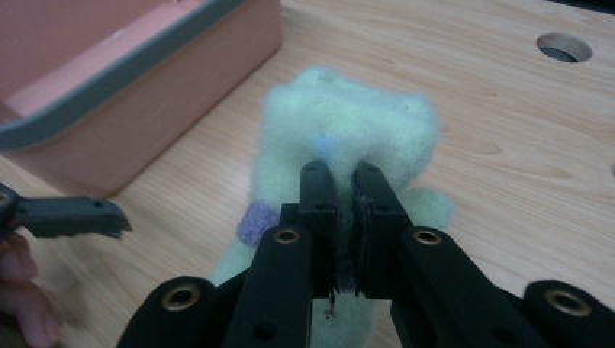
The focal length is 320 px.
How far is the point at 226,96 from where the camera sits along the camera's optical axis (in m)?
0.294

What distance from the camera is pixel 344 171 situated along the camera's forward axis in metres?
0.093

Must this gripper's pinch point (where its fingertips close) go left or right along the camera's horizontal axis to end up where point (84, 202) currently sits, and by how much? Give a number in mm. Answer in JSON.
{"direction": "left", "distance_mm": 111}

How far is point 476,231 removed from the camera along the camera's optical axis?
0.697ft

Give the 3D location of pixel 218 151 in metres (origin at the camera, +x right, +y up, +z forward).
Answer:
(-0.073, 0.018, 0.258)

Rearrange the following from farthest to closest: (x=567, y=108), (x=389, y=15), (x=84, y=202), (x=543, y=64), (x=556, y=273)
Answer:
(x=389, y=15) → (x=543, y=64) → (x=567, y=108) → (x=556, y=273) → (x=84, y=202)

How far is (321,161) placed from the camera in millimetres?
93

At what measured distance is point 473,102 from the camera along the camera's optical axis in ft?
0.918

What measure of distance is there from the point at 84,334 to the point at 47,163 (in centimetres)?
10.4

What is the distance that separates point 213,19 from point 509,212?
25.1 cm

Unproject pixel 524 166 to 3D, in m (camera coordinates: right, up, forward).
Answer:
(0.167, 0.006, 0.240)

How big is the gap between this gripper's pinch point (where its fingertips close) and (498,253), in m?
0.154

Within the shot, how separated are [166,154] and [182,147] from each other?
0.014m

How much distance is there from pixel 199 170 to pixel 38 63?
0.212 m

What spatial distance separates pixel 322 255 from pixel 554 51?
380 mm

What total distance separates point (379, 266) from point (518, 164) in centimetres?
22.1

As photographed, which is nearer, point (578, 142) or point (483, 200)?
point (483, 200)

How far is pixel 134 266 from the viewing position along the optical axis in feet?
0.681

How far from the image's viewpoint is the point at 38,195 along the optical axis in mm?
240

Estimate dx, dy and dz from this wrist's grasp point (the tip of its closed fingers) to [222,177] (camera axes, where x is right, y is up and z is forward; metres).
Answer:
(-0.074, 0.003, 0.132)

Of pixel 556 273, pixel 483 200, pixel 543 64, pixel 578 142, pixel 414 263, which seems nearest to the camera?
pixel 414 263

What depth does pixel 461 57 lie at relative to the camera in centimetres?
31.5

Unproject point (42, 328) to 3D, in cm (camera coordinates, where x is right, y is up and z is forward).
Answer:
(-14.2, -8.4, 16.9)

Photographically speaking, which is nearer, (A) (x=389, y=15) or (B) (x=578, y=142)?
(B) (x=578, y=142)

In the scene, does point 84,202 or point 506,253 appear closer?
point 84,202

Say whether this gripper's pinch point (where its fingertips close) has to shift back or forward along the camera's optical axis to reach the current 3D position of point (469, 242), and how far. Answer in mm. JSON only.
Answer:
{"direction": "forward", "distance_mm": 96}

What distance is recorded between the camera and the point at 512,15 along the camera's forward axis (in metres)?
0.353
